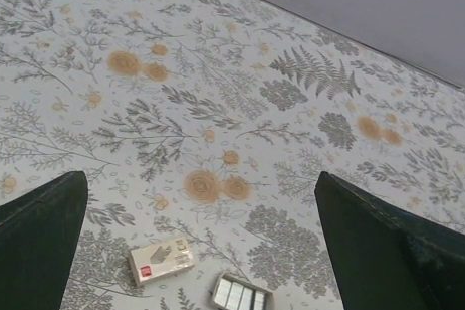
width of the small beige-white staple box at 170,257 in scene ... 3 centimetres.
the small beige-white staple box at 170,257 span ... 6 centimetres.
depth at the small beige-white staple box at 170,257 ... 36 centimetres.
